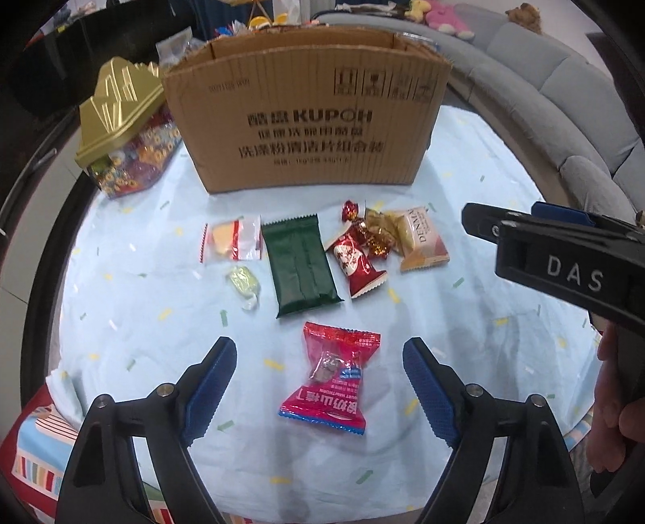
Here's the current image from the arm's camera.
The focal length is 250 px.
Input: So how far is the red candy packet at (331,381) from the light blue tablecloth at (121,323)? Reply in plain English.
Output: ~21.3 cm
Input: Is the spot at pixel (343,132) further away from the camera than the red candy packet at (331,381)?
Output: Yes.
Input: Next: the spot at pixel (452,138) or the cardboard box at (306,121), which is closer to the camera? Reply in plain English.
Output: It's the cardboard box at (306,121).
